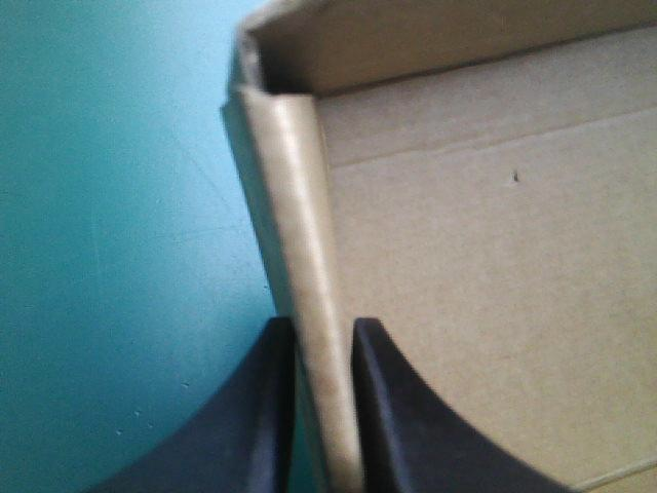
Tell me how far into the scene the spot at (58, 443) sits, measured from the camera. Use centimeters. Say it as you would aloud. twenty-nine centimetres
Tell me how far into the scene the spot at (99, 283) sits, measured from the camera. Use centimeters. Say it as you would aloud. thirty-two centimetres
Tell me how far into the scene the spot at (205, 302) sits, measured from the camera. Use centimeters. Say it as you would aloud. thirty-two centimetres
Tell me how far into the scene the spot at (249, 429) sits, measured from the camera. Use centimeters. Say it as you would aloud. seven centimetres
Tell me how far into the scene the spot at (33, 442) sits, measured from the camera. Use centimeters. Say it as you would aloud. twenty-eight centimetres
Tell me how far into the scene the spot at (138, 30) sits, measured from the camera. Use centimeters. Say it as you would aloud. thirty-eight centimetres
How far does the spot at (103, 133) lie from the point of view of this shot? Use centimeters. Say it as you would aloud. thirty-five centimetres
